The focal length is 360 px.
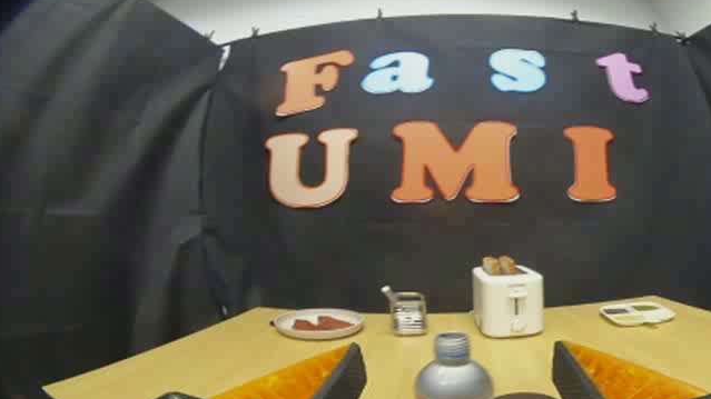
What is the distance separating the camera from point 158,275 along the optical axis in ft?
2.902

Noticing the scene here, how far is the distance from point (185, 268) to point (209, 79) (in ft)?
2.209

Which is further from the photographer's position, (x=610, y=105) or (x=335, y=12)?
(x=335, y=12)

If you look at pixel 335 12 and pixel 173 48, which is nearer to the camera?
pixel 173 48

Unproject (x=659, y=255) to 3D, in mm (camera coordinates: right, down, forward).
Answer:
(767, 157, 686)

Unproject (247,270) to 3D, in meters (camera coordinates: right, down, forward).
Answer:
(-0.310, 0.219, 0.978)

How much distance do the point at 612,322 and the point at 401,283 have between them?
1.650 feet

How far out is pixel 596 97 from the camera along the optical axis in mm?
787

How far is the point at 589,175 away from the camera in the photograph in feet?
2.519

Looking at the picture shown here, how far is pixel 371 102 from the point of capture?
94.7 cm

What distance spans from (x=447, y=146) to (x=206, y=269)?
0.776 metres

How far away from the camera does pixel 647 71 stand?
753mm

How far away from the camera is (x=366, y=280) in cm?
88.6

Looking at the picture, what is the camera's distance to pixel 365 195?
91.5 centimetres

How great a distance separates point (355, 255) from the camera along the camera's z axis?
0.902 m

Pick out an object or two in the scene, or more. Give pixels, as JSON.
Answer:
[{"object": "white tray", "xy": [637, 313]}]

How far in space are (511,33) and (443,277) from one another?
31.50 inches

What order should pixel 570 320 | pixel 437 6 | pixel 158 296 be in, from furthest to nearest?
pixel 437 6 > pixel 158 296 > pixel 570 320
